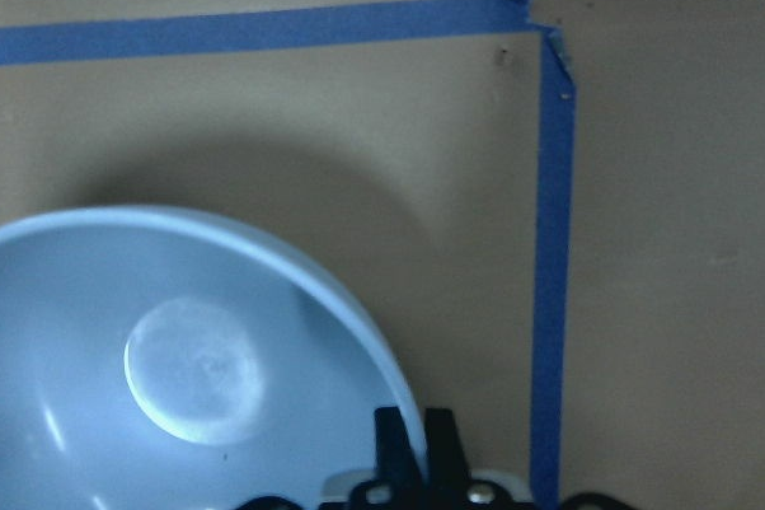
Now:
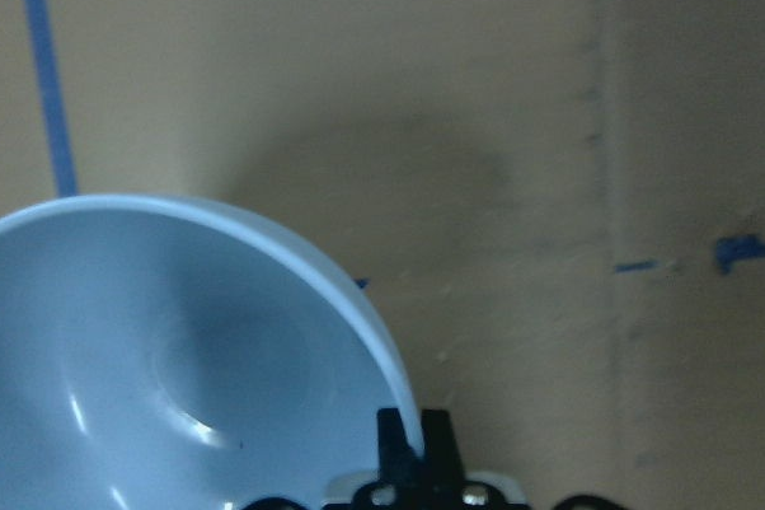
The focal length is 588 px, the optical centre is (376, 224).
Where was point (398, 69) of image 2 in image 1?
out of view
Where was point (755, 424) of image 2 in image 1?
out of view
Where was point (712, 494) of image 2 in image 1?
out of view
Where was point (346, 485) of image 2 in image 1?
moved
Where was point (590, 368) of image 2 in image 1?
out of view
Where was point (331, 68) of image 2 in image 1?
out of view
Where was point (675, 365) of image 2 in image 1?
out of view
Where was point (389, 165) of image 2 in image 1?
out of view
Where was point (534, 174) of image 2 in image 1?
out of view
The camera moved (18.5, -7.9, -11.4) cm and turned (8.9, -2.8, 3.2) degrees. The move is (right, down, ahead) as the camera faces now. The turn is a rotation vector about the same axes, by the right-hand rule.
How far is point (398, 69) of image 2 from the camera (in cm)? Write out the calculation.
Same point in image 1: out of view, so can't triangulate
Depth ≈ 24.8 cm
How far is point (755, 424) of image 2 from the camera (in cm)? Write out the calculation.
Same point in image 1: out of view, so can't triangulate
Depth ≈ 25.8 cm
